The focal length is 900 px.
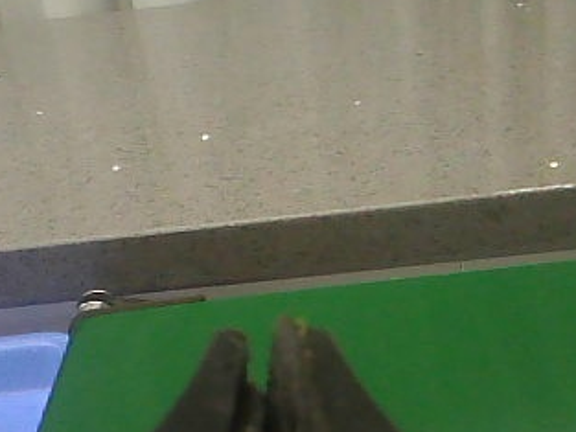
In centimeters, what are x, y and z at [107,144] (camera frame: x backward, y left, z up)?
(-69.9, 14.1, 5.6)

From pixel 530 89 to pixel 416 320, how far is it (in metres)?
0.295

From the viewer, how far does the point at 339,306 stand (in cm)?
49.5

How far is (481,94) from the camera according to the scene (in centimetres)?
70.2

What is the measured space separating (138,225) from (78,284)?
53 millimetres

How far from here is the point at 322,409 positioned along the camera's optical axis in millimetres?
91

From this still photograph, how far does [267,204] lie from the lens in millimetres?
566

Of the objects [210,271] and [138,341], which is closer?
[138,341]

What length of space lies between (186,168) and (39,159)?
0.131 meters

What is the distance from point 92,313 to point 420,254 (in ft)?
0.658

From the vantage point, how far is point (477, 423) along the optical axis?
40.0 centimetres

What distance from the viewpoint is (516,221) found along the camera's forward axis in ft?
1.803

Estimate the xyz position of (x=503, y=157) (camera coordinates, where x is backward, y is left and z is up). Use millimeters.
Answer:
(-589, -140, 38)

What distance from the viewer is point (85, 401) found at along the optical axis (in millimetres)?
449

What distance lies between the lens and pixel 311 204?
1.833ft

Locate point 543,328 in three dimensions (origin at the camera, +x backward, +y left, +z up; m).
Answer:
(-0.457, -0.128, -0.056)

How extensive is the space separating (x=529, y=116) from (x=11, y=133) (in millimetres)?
415

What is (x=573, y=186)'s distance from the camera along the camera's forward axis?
0.541m

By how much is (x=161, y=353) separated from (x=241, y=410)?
38.7 cm
